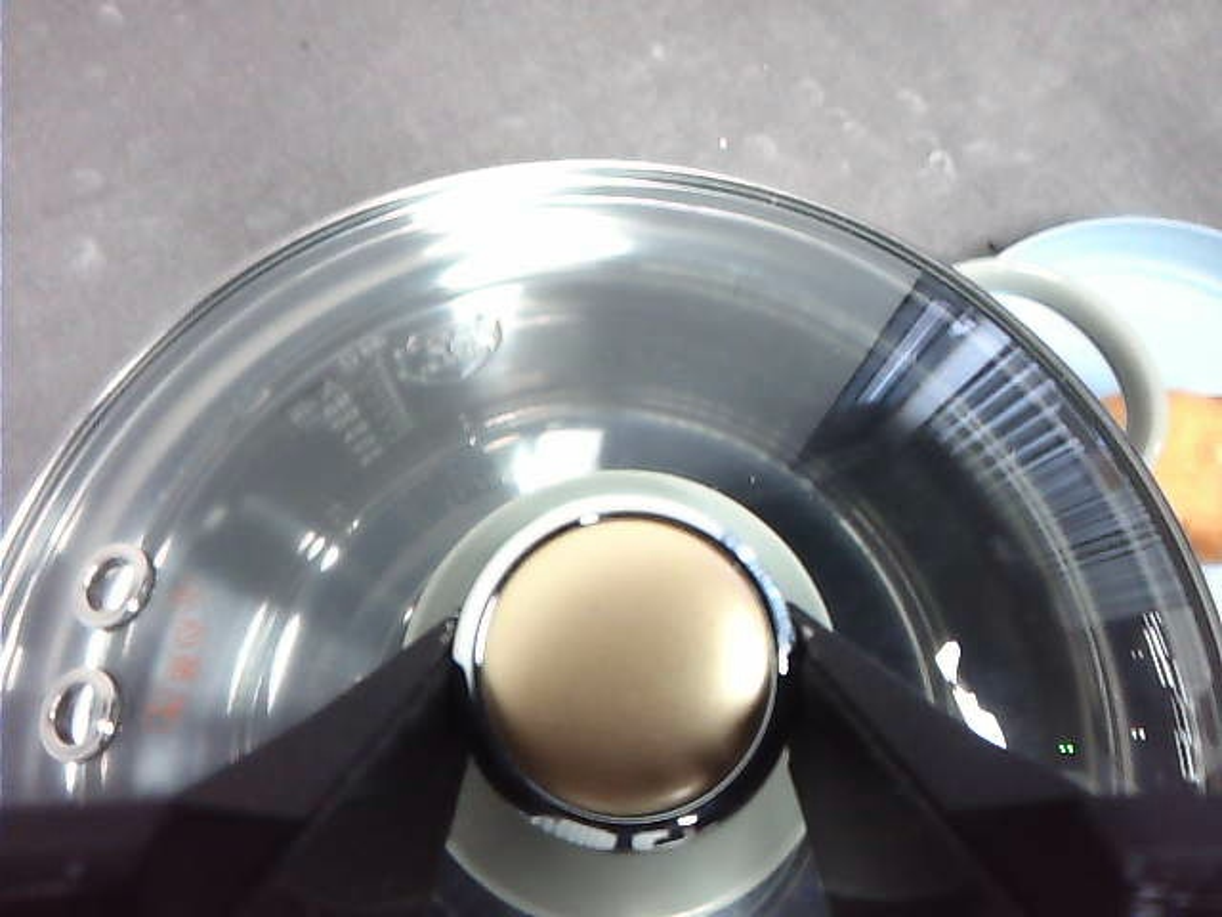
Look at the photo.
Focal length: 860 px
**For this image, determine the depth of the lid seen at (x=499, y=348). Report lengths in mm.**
193 mm

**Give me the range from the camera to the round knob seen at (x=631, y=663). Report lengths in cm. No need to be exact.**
10 cm

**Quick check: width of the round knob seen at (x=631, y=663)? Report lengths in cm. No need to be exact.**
4 cm

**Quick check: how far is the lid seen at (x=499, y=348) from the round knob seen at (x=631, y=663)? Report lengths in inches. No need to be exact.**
4 in

